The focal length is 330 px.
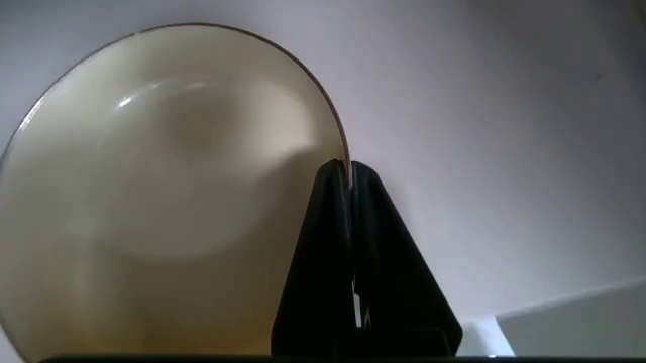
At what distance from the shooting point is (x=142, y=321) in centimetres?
14.1

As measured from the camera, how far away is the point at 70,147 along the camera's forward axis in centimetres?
14.8

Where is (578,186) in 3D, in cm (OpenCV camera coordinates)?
(10.7, 0.3, 13.7)

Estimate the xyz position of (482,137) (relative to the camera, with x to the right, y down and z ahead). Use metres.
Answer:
(0.072, -0.019, 0.148)

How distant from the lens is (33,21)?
0.640 ft

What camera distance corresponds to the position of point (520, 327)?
133 mm

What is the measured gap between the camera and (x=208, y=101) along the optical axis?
157mm

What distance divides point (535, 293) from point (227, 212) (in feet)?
0.446

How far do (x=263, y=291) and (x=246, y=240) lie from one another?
0.079ft

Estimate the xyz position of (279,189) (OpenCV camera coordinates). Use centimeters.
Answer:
(-2.0, 0.4, 15.3)

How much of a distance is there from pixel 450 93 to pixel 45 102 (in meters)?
0.181

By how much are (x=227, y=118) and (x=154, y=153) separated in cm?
3.9

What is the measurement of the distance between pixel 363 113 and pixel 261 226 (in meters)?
0.072

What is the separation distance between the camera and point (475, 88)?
153 mm

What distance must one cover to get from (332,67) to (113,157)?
0.376 ft

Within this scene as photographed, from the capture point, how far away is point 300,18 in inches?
6.98

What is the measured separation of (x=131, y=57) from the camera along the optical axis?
15.0 centimetres

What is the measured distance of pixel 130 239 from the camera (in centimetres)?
15.1
